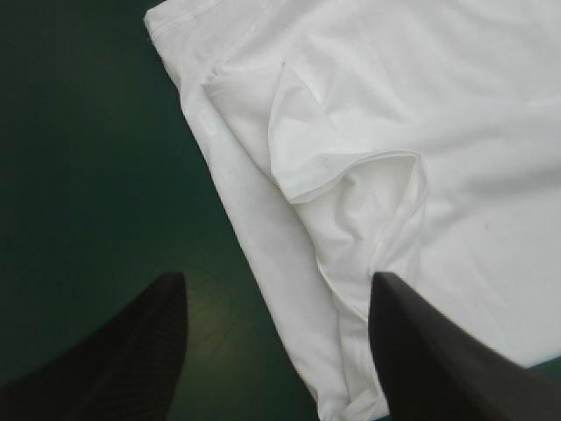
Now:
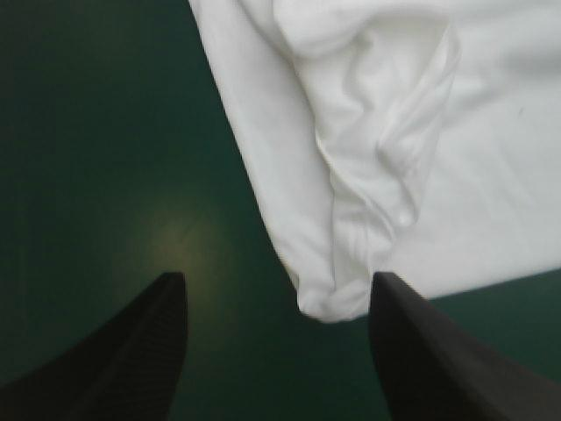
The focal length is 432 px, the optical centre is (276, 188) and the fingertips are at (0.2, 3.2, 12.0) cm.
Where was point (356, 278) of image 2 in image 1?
[365, 388]
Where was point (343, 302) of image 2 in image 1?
[357, 413]
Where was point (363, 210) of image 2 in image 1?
[363, 328]
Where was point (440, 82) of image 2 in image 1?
[414, 211]
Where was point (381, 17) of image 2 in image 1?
[361, 163]
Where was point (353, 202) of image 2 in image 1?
[355, 320]
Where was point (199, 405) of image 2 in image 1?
out of view
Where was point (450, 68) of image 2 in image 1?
[421, 200]
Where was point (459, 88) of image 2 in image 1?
[432, 211]
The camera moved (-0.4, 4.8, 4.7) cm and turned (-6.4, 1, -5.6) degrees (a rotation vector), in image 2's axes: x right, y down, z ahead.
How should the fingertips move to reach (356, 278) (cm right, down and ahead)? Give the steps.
Match in image 1: (365, 388)
Lens distortion: small
Without the rotation = (365, 388) rotated by (6.4, -1, 5.6) degrees = (337, 338)
Parallax in y = 338 - 278 = 60 px
Pixels from centre = 338 - 188 = 150 px
Depth = (focal length × move down - pixels from centre × move ahead) / parallax = (432 × 4.8 - 150 × 4.7) / 60 = (2073.6 - 705) / 60 = 1368.6 / 60 = 22.8 cm
Right of the camera = (x - centre x) × depth / focal length = (356 - 276) × 22.8 / 432 = 4.2 cm
Down from the camera = (y - centre y) × depth / focal length = (278 - 188) × 22.8 / 432 = 4.8 cm
Offset = (right, down, depth) - fingertips = (4.2, 4.8, 22.8) - (0.2, 3.2, 12.0) = (4.0, 1.6, 10.8) cm
Between the fingers? no
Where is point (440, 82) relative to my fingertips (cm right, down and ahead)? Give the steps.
Match in image 1: (414, 211)
Lens distortion: small
Without the rotation = (414, 211) rotated by (6.4, -1, 5.6) degrees = (405, 176)
Parallax in y = 176 - 82 = 94 px
Pixels from centre = 176 - 188 = -12 px
Depth = (focal length × move down - pixels from centre × move ahead) / parallax = (432 × 4.8 - (-12) × 4.7) / 94 = (2073.6 - (-56.4)) / 94 = 2130 / 94 = 22.7 cm
Right of the camera = (x - centre x) × depth / focal length = (440 - 276) × 22.7 / 432 = 8.6 cm
Down from the camera = (y - centre y) × depth / focal length = (82 - 188) × 22.7 / 432 = -5.6 cm
Offset = (right, down, depth) - fingertips = (8.6, -5.6, 22.7) - (0.2, 3.2, 12.0) = (8.4, -8.8, 10.7) cm
Between the fingers? no
